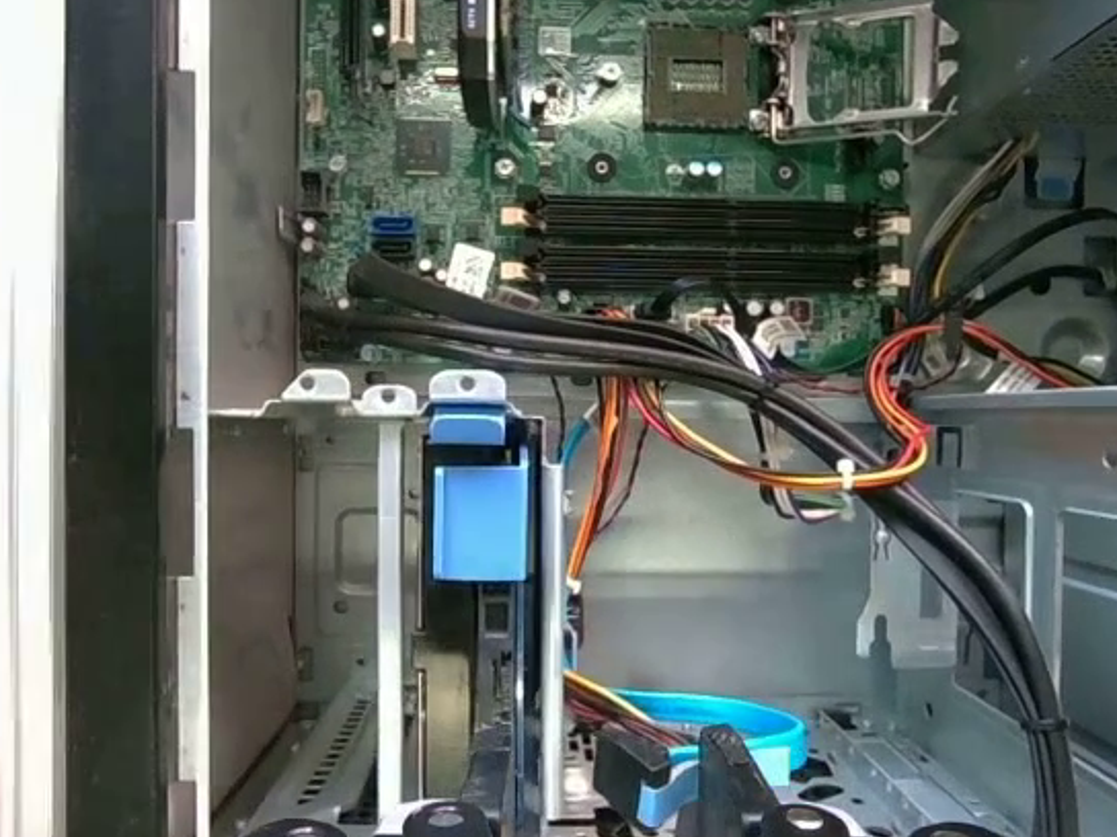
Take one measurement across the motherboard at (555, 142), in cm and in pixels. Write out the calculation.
True size ≈ 24.5 cm
Edge pixels: (301, 136), (902, 152)
Apparent size = √((902 - 301)² + (152 - 136)²) = 601 px
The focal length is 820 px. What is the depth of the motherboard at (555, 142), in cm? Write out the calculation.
Depth = focal length · true size / apparent size = 820 · 24.5 / 601 = 33.4 cm
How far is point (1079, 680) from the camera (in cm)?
23.8
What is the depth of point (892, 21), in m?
0.32
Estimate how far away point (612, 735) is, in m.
0.16
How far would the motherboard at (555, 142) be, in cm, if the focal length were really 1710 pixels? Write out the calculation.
Depth = focal length · true size / apparent size = 1710 · 24.5 / 601 = 69.7 cm
